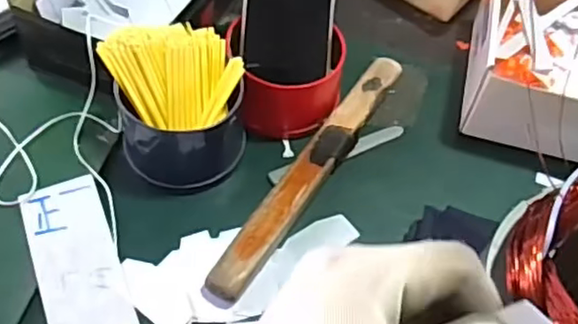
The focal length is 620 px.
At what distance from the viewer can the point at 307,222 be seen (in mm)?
496

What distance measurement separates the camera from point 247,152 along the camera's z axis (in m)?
0.537

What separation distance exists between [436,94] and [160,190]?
27.1cm

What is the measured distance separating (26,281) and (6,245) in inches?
1.42

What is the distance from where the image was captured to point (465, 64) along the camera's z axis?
23.99 inches

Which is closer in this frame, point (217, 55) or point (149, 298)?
point (149, 298)

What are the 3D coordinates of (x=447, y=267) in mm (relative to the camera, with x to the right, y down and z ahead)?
(62, 41, 241)

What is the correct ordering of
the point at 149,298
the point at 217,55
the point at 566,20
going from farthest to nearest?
the point at 566,20, the point at 217,55, the point at 149,298

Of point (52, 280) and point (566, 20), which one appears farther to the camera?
point (566, 20)

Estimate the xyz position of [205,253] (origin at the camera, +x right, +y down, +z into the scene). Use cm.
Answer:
(-6.3, 7.0, 46.9)

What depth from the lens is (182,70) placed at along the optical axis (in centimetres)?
48.7

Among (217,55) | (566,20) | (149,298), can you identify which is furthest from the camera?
(566,20)

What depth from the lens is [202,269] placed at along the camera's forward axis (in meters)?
0.460

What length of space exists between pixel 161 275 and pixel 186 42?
182 millimetres

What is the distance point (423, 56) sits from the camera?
61.2 centimetres

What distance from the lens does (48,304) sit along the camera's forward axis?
440 mm

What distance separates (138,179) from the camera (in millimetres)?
505

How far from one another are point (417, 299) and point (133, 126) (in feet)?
0.978

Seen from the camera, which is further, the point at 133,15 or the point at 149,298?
the point at 133,15

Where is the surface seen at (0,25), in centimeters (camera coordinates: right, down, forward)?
(-27.5, -13.1, 58.9)

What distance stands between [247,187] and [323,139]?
0.076 m

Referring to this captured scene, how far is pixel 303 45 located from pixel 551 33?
0.231 meters

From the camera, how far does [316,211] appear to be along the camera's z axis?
50.3cm
